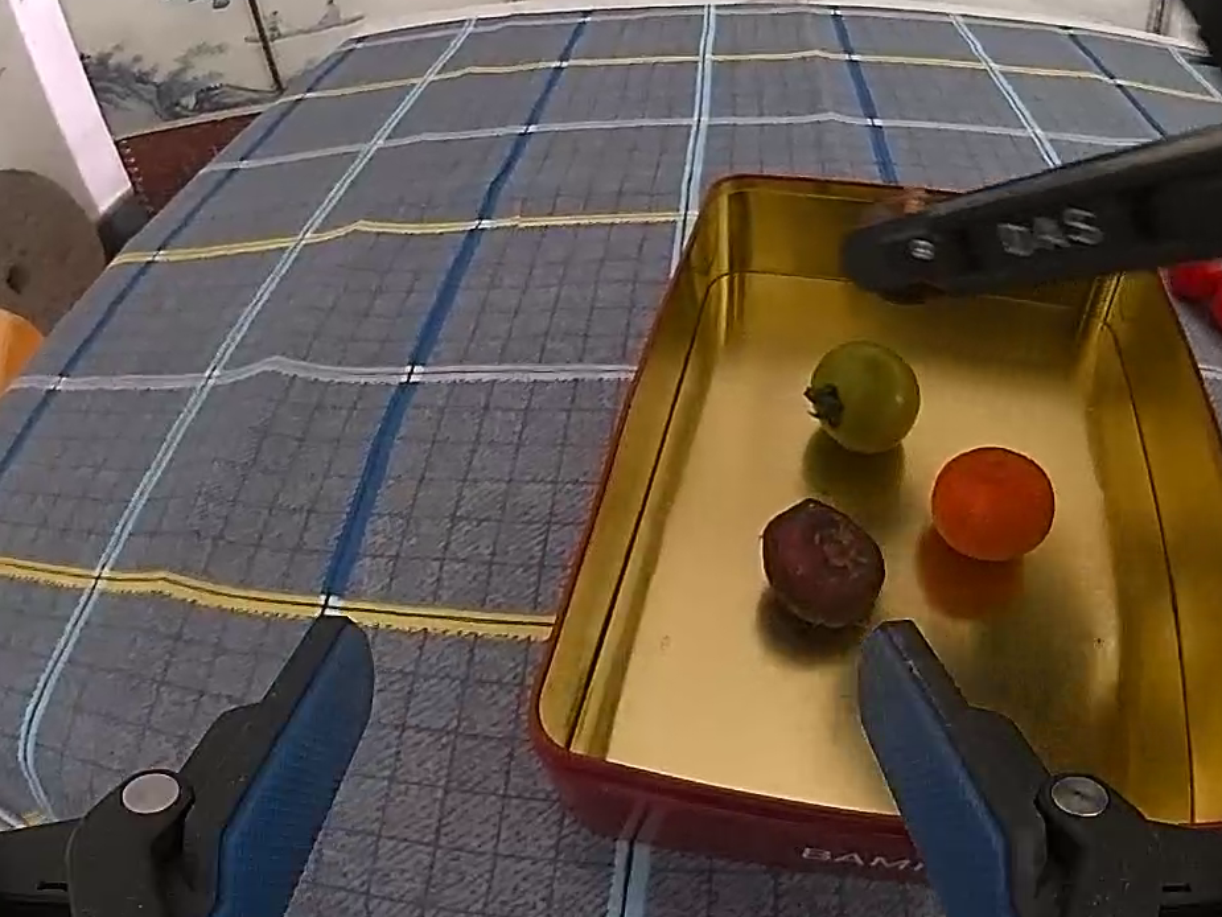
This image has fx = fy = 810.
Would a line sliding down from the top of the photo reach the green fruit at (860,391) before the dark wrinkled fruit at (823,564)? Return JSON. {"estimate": "yes"}
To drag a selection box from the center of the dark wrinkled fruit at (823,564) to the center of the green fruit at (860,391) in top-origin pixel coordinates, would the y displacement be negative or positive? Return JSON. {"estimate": "negative"}
